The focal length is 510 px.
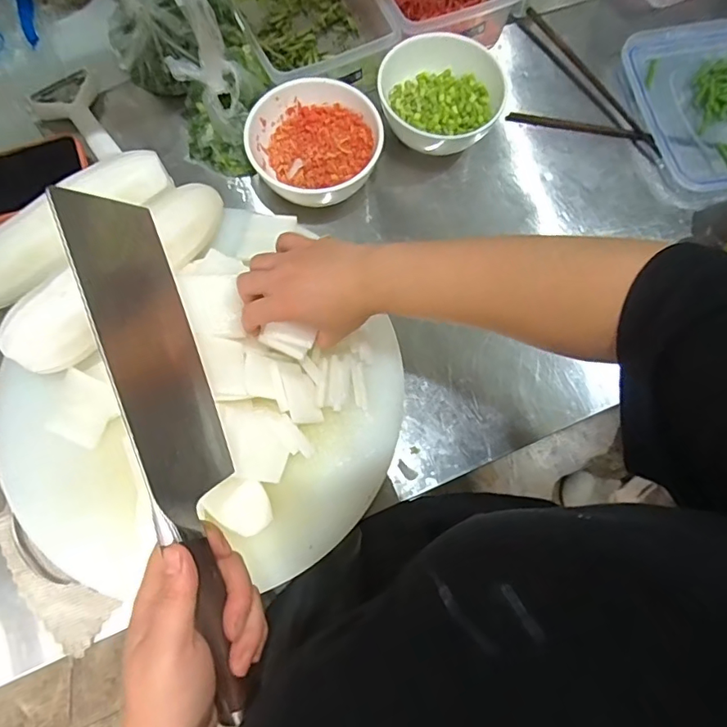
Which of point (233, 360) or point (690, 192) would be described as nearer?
point (233, 360)

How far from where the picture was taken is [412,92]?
569 millimetres

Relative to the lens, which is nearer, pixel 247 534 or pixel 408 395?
pixel 247 534

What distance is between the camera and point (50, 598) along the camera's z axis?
455 millimetres

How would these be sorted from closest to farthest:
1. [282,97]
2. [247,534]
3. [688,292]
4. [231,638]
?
[688,292] < [231,638] < [247,534] < [282,97]

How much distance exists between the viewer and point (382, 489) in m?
0.467

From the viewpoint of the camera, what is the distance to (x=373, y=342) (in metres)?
0.483

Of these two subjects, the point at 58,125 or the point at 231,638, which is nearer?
the point at 231,638

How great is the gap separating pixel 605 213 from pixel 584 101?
15.4cm

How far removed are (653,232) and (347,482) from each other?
0.431 meters

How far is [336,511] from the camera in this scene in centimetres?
44.9

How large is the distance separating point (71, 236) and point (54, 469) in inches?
10.80

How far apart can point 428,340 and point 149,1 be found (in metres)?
0.471

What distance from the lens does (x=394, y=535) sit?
377mm

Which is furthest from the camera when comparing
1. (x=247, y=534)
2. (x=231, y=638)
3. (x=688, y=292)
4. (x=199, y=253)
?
(x=199, y=253)

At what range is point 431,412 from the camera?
19.60 inches

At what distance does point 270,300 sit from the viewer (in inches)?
17.02

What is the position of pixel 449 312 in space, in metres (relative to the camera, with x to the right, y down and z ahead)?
(0.058, -0.035, 0.345)

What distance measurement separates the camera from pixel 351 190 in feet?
1.853

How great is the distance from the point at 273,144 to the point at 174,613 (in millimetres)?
466

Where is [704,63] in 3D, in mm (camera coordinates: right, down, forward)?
(419, -368, 625)

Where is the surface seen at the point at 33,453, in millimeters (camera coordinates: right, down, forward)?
(-294, 80, 454)

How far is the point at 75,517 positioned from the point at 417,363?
1.123 ft
